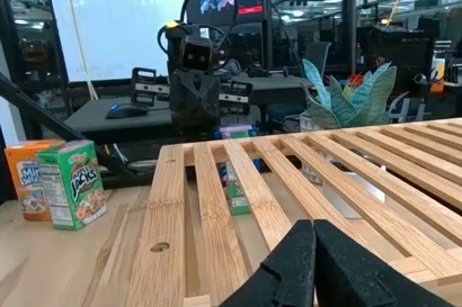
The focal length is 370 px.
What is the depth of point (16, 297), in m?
0.402
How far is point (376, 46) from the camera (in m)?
2.340
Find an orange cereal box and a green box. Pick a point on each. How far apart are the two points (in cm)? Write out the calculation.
Orange cereal box: pixel (20, 153), depth ~ 55.2 cm
Green box: pixel (68, 161), depth ~ 53.4 cm
Offset in the image plane ~ 8.5 cm
Depth offset = 55.2 - 53.4 = 1.8 cm
Total distance = sqrt(offset in the image plane**2 + depth offset**2) = sqrt(8.5**2 + 1.8**2) = 8.7 cm
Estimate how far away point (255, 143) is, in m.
0.345
